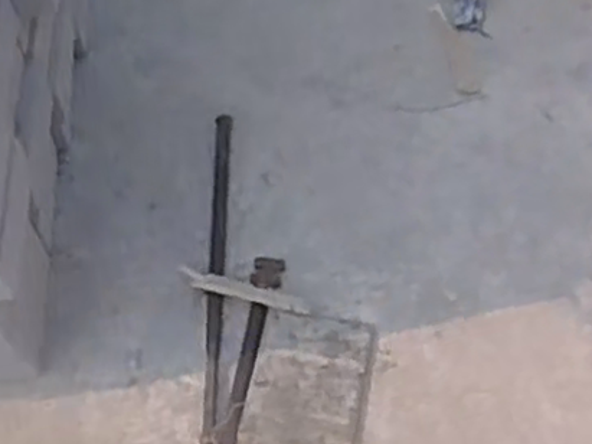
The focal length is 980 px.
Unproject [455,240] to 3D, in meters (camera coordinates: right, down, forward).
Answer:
(0.252, 0.028, 1.529)

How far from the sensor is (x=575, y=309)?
4.792ft

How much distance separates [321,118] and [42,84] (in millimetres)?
483

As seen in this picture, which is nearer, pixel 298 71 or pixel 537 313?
pixel 537 313

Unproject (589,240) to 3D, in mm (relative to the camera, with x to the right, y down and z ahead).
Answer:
(467, 28, 1532)

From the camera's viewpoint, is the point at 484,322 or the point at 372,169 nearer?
the point at 484,322

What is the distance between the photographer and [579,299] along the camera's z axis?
57.93 inches

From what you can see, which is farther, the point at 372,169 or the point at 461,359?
the point at 372,169

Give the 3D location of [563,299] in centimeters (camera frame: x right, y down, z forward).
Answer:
(41.0, 11.8, 147.4)

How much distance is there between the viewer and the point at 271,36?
1.819 m

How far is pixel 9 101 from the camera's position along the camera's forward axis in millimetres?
1323

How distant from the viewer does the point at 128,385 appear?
1.396 meters

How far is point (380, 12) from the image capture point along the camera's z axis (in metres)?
1.830

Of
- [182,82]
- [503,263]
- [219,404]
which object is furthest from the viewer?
[182,82]

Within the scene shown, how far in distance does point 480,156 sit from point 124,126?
0.606 m

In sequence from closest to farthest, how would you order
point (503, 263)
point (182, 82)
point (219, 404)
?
point (219, 404) < point (503, 263) < point (182, 82)

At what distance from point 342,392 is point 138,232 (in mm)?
423

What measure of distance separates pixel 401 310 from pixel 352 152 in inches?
13.16

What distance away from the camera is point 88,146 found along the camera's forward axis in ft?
5.414

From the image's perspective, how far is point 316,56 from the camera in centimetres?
180.1

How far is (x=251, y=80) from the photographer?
1780 millimetres

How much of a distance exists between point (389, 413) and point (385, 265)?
247 mm

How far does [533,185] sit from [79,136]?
29.73 inches
